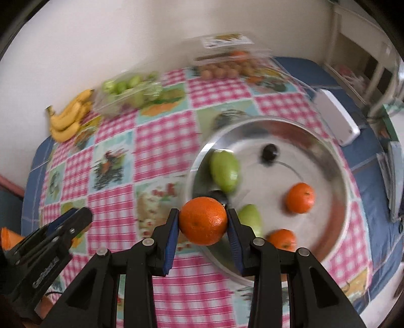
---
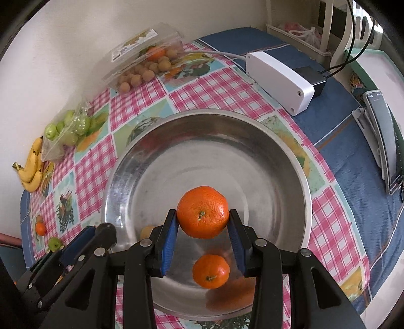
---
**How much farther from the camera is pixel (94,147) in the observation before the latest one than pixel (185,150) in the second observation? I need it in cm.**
10 cm

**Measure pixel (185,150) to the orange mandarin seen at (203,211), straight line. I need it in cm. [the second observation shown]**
approximately 11 cm

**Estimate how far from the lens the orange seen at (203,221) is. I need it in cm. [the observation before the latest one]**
approximately 10 cm

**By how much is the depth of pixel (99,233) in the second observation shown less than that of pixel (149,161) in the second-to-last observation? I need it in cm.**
14 cm

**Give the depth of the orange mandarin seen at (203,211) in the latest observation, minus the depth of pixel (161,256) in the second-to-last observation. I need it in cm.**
3 cm

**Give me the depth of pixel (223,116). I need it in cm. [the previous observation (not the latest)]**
approximately 26 cm

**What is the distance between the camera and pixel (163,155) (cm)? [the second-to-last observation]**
approximately 25 cm

